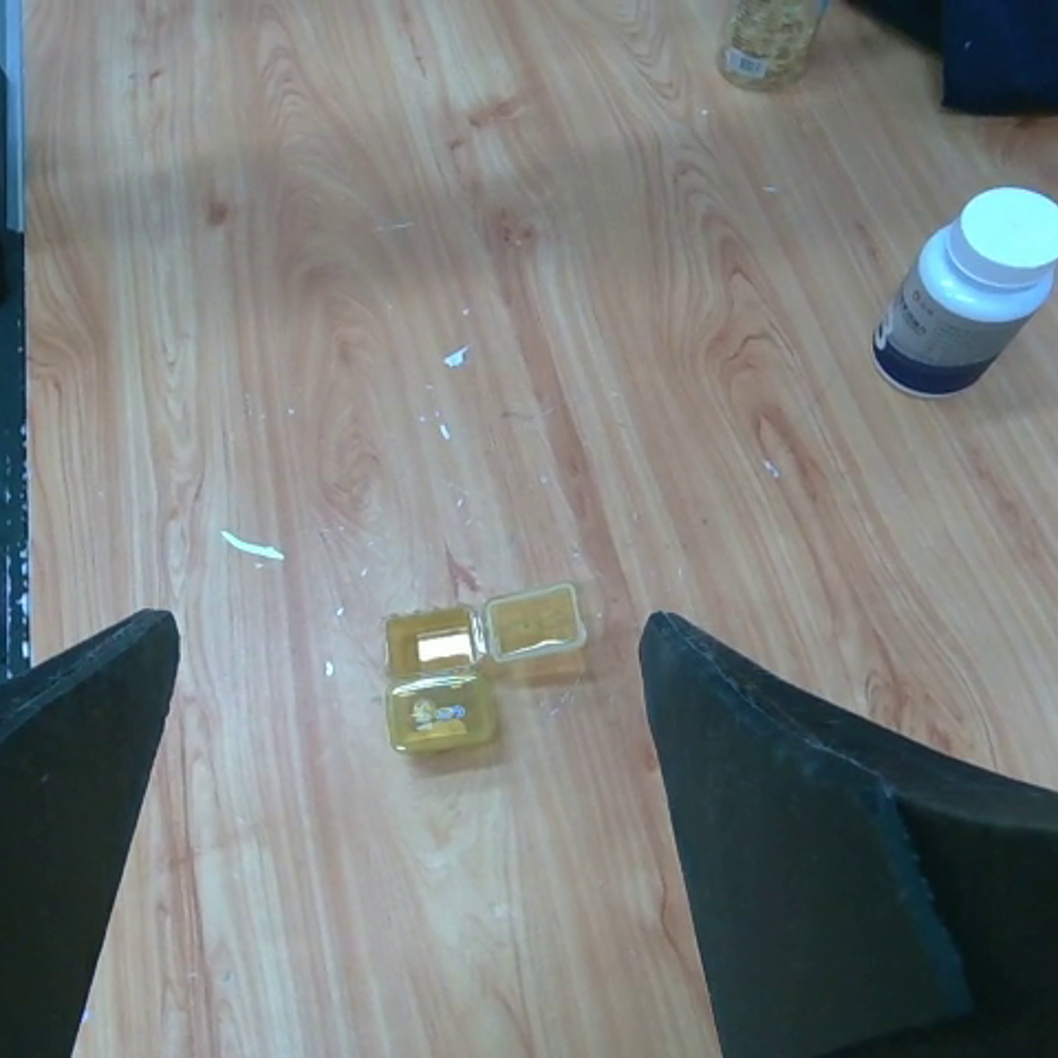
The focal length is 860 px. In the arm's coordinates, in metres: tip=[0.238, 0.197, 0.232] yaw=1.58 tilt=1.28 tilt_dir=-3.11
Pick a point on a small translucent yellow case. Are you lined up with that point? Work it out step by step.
Small translucent yellow case: pixel (441, 706)
Where the gripper would land if lowered straight down: (474, 786)
Offset right in the picture ≈ -0.012 m
Offset up in the picture ≈ 0.028 m
Picture right, in the arm's axes = (cos(yaw), sin(yaw)) = (cos(1.58), sin(1.58)) = (-0.009, 1.000)
Picture up, in the arm's axes = (-sin(yaw), cos(yaw)) = (-1.000, -0.009)
Move = offset right × picture right + offset up × picture up = -0.012 × (-0.009, 1.000) + 0.028 × (-1.000, -0.009) = (-0.028, -0.012) m
New position = tip + move = (0.238, 0.197) + (-0.028, -0.012) = (0.210, 0.185) m
Distance to move = √((-0.028)² + (-0.012)²) = 0.030 m
Lined up (within 0.02 m)? 0.030 ≥ 0.02, so no
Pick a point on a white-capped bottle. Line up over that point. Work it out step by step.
White-capped bottle: pixel (981, 276)
Where the gripper would land if lowered straight down: (474, 786)
Offset right in the picture ≈ 0.203 m
Offset up in the picture ≈ 0.177 m
Picture right, in the arm's axes = (cos(yaw), sin(yaw)) = (cos(1.58), sin(1.58)) = (-0.009, 1.000)
Picture up, in the arm's axes = (-sin(yaw), cos(yaw)) = (-1.000, -0.009)
Move = offset right × picture right + offset up × picture up = 0.203 × (-0.009, 1.000) + 0.177 × (-1.000, -0.009) = (-0.179, 0.201) m
New position = tip + move = (0.238, 0.197) + (-0.179, 0.201) = (0.059, 0.398) m
Distance to move = √((-0.179)² + 0.201²) = 0.269 m
Lined up already (within 0.02 m)? 0.269 ≥ 0.02, so no
